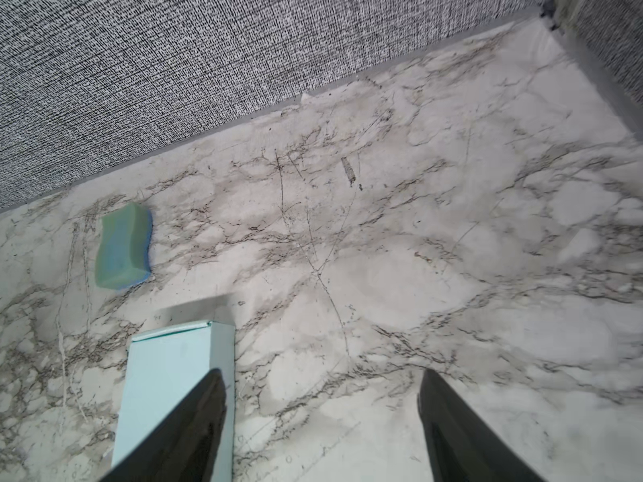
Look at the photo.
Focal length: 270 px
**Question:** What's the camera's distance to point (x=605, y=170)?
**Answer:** 26.5 centimeters.

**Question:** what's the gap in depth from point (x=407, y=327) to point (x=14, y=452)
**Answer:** 7.8 centimeters.

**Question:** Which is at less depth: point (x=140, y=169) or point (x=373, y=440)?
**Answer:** Point (x=373, y=440).

